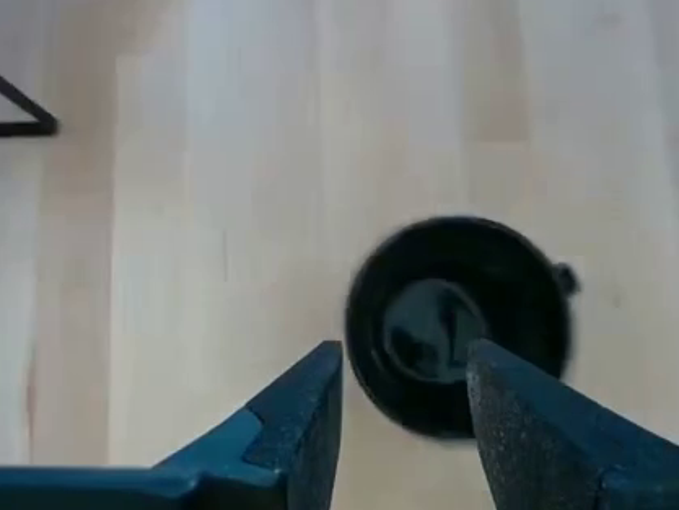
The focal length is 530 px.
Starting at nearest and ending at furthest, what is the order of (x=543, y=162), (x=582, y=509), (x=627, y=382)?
(x=582, y=509)
(x=627, y=382)
(x=543, y=162)

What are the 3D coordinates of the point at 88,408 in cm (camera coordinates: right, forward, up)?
(-15.7, 33.0, -9.6)

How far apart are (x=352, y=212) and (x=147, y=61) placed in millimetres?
180

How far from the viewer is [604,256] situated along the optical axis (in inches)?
13.48

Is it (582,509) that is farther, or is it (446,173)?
(446,173)

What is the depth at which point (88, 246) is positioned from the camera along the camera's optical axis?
34.9 cm

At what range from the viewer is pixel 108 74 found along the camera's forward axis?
37.2cm

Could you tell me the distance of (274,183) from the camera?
355 mm

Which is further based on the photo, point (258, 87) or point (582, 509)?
point (258, 87)

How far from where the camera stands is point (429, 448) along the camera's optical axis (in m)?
0.32

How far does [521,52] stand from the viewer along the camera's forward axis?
369 millimetres

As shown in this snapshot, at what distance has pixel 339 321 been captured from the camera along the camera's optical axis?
13.33 inches

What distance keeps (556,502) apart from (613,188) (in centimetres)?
33.4

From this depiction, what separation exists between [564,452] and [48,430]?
13.68 inches

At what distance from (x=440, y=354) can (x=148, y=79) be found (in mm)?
270

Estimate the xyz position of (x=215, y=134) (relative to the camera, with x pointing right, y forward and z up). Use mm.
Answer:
(-84, 362, 82)

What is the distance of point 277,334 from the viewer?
0.34 metres

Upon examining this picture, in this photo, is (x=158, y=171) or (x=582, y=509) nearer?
(x=582, y=509)

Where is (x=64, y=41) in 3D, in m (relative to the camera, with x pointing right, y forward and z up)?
(-0.193, 0.376, 0.150)

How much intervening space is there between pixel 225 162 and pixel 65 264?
123 millimetres

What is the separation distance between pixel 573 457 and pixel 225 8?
390 millimetres

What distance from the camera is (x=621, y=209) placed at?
1.142 ft

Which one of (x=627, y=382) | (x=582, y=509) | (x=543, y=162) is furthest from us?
(x=543, y=162)
